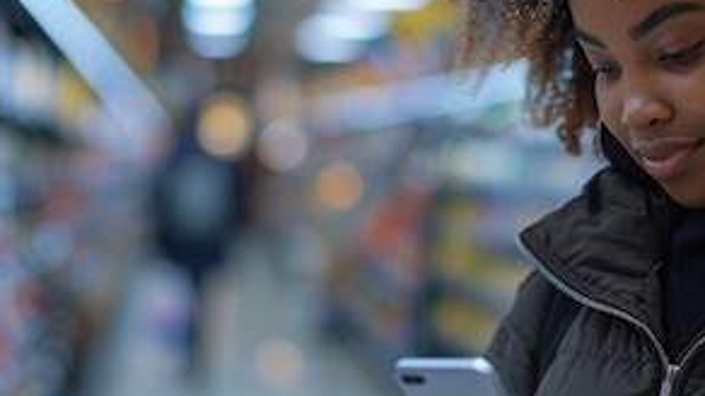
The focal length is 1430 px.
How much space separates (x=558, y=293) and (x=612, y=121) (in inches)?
10.1

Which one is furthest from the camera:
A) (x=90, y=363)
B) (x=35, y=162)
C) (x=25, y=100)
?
(x=90, y=363)

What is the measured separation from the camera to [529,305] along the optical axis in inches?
62.3

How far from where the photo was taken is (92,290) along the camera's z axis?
1010cm

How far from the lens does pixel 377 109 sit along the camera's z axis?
13.2 meters

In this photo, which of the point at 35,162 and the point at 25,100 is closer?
the point at 25,100

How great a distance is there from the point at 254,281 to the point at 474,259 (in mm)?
11622

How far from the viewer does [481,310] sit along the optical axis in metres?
7.43

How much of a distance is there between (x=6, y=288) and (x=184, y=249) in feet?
14.9

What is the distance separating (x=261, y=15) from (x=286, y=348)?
13529mm

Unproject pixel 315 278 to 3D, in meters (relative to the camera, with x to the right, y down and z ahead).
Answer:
(-0.38, 0.84, 14.84)

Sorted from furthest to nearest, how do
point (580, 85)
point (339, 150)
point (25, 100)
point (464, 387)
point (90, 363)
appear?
point (339, 150), point (90, 363), point (25, 100), point (580, 85), point (464, 387)

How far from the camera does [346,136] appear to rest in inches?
621

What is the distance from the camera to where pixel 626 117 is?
132 cm

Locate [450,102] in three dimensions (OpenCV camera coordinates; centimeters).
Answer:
(60, -58, 871)

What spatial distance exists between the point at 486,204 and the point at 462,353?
95cm

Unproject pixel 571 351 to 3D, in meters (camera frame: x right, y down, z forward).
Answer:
(0.22, 0.15, 1.44)

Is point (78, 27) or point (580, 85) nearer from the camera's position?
point (580, 85)

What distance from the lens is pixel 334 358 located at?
36.5 ft

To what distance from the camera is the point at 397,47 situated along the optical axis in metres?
12.7

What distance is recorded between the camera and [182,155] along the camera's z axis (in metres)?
9.91

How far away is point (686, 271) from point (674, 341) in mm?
75

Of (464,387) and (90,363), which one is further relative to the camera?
(90,363)
